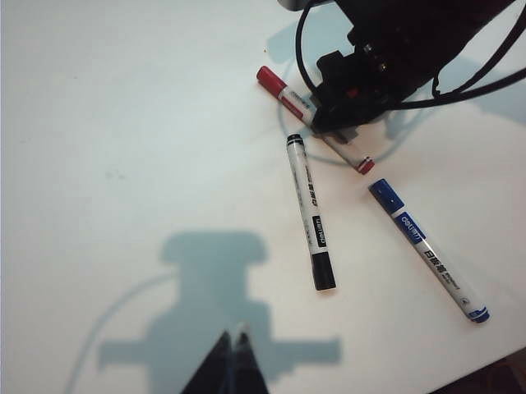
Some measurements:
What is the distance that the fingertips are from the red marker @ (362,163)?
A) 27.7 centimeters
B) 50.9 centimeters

A

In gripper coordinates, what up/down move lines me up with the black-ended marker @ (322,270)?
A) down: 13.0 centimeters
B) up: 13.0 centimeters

A

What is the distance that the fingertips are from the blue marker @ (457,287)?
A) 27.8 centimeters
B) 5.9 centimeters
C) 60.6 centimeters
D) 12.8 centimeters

A

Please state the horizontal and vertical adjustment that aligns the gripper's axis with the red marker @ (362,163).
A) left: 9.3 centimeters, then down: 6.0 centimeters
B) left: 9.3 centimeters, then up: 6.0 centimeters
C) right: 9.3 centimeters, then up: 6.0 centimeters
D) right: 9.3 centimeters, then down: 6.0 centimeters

D

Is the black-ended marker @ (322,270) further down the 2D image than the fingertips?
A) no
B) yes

A

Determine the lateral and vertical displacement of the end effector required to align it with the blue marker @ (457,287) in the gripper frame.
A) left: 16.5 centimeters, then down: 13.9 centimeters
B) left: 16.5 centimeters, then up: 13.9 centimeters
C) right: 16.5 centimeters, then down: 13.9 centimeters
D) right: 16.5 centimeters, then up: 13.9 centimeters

C

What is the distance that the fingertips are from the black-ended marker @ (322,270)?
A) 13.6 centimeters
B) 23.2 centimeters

B

